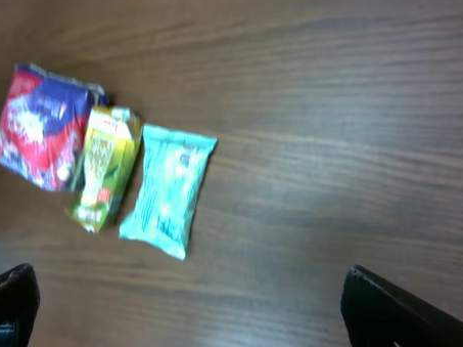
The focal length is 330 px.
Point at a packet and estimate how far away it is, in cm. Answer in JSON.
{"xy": [155, 224], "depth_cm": 35.1}
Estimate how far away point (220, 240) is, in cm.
35.2
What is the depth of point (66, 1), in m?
0.45
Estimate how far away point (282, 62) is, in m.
0.34
